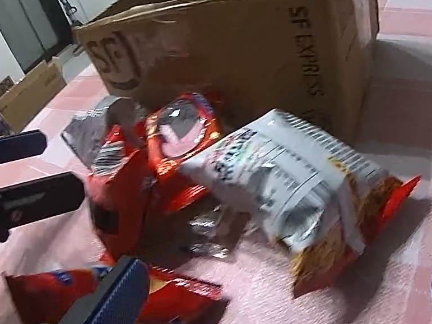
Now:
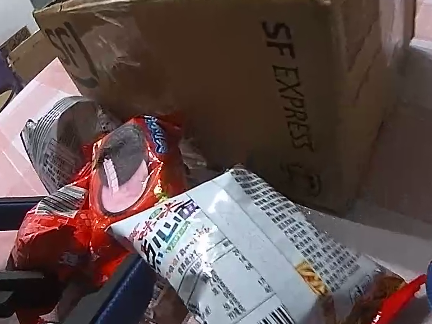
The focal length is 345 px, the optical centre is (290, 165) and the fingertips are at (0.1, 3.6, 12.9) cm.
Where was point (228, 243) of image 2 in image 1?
[281, 147]
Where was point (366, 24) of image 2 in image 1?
[347, 14]
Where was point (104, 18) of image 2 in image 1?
[161, 21]
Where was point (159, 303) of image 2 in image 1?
[219, 224]
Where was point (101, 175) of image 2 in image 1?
[159, 137]
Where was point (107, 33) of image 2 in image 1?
[160, 34]
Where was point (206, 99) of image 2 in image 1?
[243, 72]
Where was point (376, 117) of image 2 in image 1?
[360, 84]
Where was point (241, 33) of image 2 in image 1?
[273, 17]
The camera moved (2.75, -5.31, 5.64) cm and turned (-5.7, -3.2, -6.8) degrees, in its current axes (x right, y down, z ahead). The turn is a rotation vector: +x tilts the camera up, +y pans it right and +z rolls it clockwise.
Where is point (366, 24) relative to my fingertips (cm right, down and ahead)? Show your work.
Same point in image 1: (347, 14)
Lens distortion: too large to triangulate
Depth ≈ 12.2 cm
Right of the camera ≈ 2.9 cm
Down from the camera ≈ -5.4 cm
From the fingertips = (right, down, depth) - fingertips = (2.9, -5.4, 12.2) - (0.1, 3.6, 12.9) = (2.8, -9.0, -0.7) cm
If I closed now, would that point be between the fingertips? no
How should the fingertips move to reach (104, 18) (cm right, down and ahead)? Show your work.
Same point in image 1: (161, 21)
Lens distortion: too large to triangulate
Depth ≈ 13.7 cm
Right of the camera ≈ -9.0 cm
Down from the camera ≈ -7.1 cm
From the fingertips = (right, down, depth) - fingertips = (-9.0, -7.1, 13.7) - (0.1, 3.6, 12.9) = (-9.1, -10.7, 0.8) cm
If I closed now, would that point be between the fingertips? no
